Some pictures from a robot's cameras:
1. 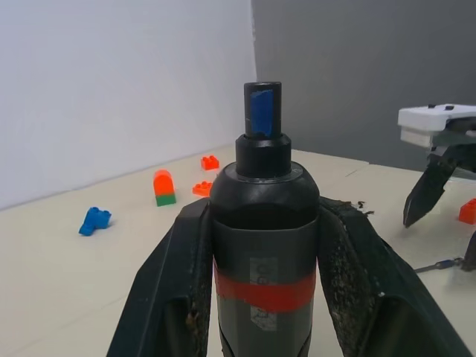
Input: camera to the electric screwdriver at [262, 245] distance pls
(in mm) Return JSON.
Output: {"value_mm": 79}
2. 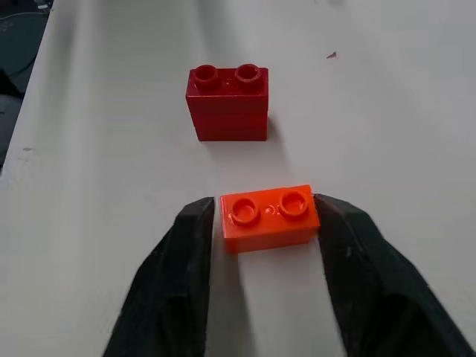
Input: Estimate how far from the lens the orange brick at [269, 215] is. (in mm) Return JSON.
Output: {"value_mm": 96}
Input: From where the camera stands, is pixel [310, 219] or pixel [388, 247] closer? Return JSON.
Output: {"value": "pixel [388, 247]"}
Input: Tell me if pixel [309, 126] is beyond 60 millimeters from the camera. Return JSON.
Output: {"value": true}
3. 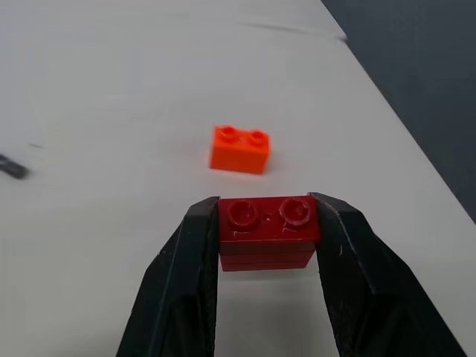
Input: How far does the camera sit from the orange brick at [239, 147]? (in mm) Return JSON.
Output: {"value_mm": 159}
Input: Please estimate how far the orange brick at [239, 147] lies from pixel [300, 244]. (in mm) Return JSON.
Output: {"value_mm": 82}
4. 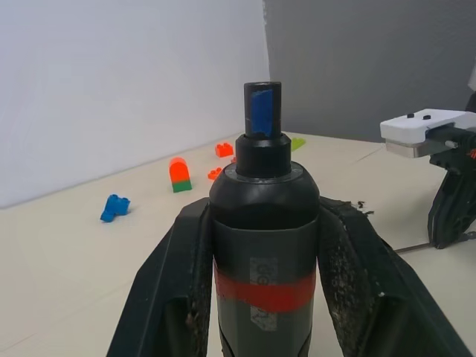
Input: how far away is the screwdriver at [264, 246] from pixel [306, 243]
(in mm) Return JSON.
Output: {"value_mm": 13}
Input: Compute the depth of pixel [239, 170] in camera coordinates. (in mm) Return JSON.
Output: {"value_mm": 85}
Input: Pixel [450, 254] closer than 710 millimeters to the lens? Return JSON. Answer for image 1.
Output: {"value": true}
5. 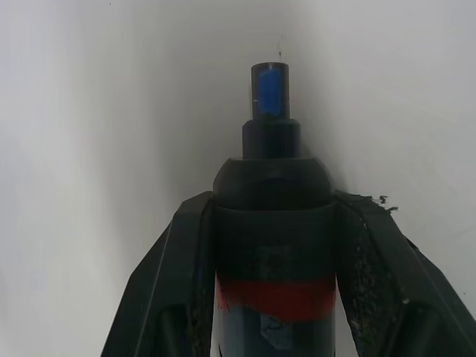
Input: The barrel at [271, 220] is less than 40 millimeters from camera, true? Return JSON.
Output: {"value": false}
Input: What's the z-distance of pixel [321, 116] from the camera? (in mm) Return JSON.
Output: {"value_mm": 97}
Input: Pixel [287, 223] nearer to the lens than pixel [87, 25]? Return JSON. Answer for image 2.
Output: {"value": true}
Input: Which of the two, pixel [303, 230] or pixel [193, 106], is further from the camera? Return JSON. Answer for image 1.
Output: {"value": "pixel [193, 106]"}
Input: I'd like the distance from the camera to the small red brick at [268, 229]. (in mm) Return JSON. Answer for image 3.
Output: {"value_mm": 87}
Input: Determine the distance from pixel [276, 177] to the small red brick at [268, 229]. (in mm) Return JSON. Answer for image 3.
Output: {"value_mm": 94}
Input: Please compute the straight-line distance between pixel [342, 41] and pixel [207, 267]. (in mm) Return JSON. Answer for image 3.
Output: {"value_mm": 363}
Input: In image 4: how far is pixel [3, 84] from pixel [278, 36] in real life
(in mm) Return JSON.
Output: {"value_mm": 628}
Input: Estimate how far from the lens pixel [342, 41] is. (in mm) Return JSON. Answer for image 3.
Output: {"value_mm": 350}
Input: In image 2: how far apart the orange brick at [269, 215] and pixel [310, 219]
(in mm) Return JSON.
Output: {"value_mm": 13}
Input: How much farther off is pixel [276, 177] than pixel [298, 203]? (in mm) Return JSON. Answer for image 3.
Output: {"value_mm": 89}
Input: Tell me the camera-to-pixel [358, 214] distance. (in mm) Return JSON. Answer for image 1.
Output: {"value_mm": 78}
